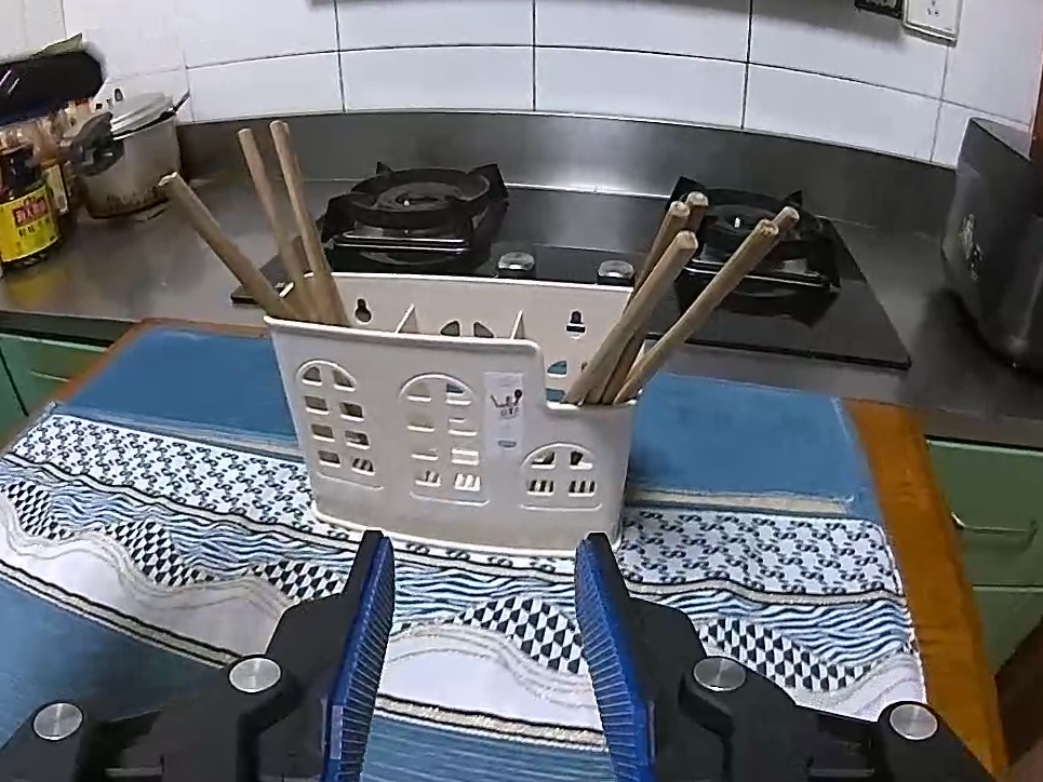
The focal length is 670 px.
What's the as-the-crow-flies distance from the white utensil holder near (x=428, y=427) to the metal pot near (x=129, y=145), in cm? Reply in plain English.
Approximately 93.6 cm.
Quick one: depth of the white utensil holder near (x=428, y=427), in cm? Reply in plain English.
I'd estimate 34.2 cm.
In the real world, how wide is the white utensil holder near (x=428, y=427), in cm? Reply in plain English.
That'd be about 18.5 cm.
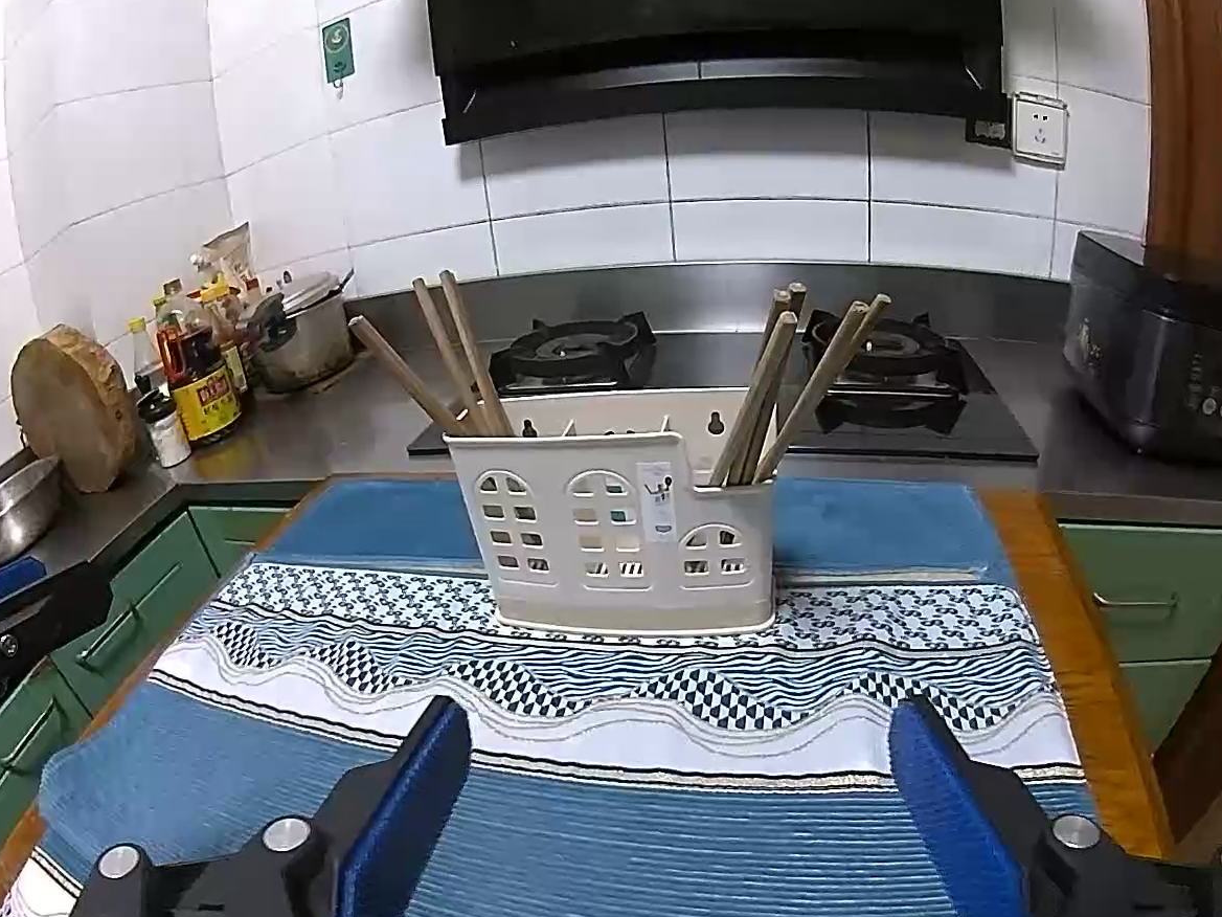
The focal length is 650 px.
What's the as-the-crow-flies distance from the white utensil holder near (x=604, y=529) to the black range hood near (x=703, y=19), in cm? Reply in plain English.
Approximately 81.9 cm.
Quick one: depth of the black range hood near (x=703, y=19), in cm? Reply in plain English.
I'd estimate 71.2 cm.
